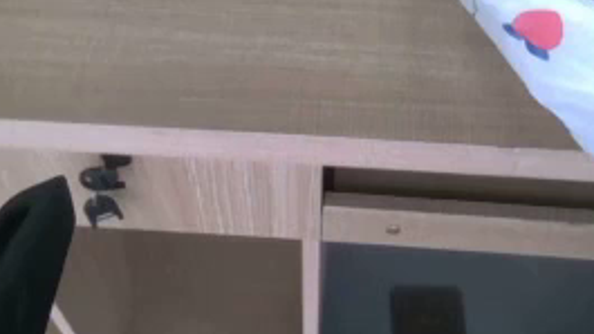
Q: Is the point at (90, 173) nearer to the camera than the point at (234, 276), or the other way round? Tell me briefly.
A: The point at (90, 173).
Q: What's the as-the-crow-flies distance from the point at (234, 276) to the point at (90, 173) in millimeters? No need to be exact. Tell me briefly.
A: Estimated: 589 millimeters.
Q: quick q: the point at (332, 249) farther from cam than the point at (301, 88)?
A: yes
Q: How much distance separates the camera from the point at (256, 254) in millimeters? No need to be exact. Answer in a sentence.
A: The camera is 1086 millimeters from the point at (256, 254).
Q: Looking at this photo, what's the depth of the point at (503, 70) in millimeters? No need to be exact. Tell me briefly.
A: About 502 millimeters from the camera.
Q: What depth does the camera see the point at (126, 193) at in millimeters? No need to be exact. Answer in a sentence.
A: I'd say 540 millimeters.
